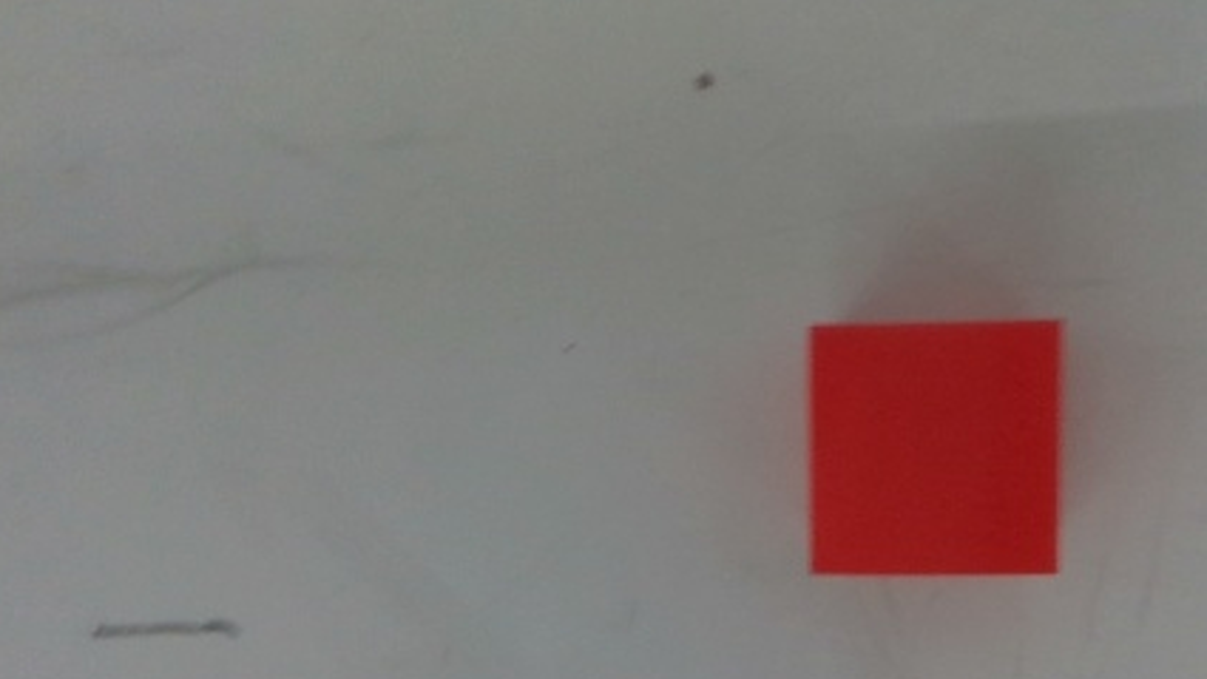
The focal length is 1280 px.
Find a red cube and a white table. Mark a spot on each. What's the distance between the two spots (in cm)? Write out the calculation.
Red cube: pixel (935, 450), depth ≈ 25.1 cm
White table: pixel (308, 419), depth ≈ 31.6 cm
Difference in the image plane ≈ 14.7 cm
Depth difference = 31.6 − 25.1 = 6.5 cm
Straight-line distance = √(difference in the image plane² + depth difference²) = √(14.7² + 6.5²) = 16.1 cm
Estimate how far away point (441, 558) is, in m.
0.32
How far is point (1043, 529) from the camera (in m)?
0.25
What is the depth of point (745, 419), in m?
0.31
